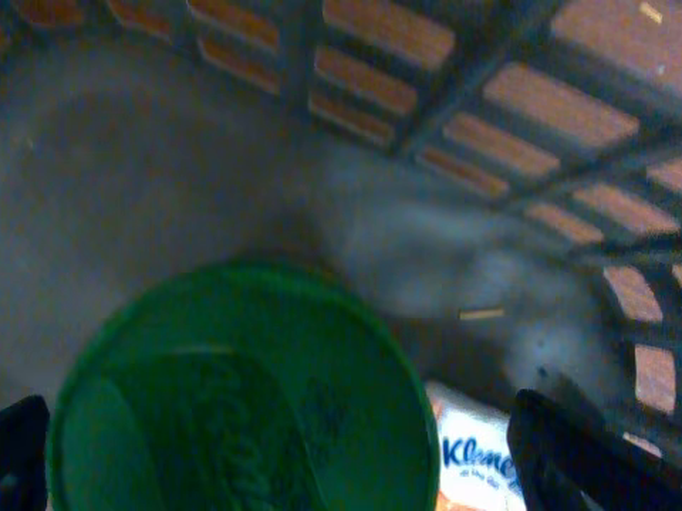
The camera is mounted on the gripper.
The forward offset of the basket seen at (468, 85) from the gripper's fingertips along the gripper's axis is 24 millimetres.
In the pointing direction, the distance still to close between the jaws and the white pack seen at (475, 457) is 21 millimetres.
Relative to the gripper, the basket seen at (468, 85) is on the right.
In gripper coordinates, the offset from the fingertips to the green round lid seen at (240, 405) is 6 millimetres to the left, 20 millimetres up and 16 millimetres back.
I need to move sideways to line up with the white pack seen at (475, 457), and the move is 55 millimetres to the right.
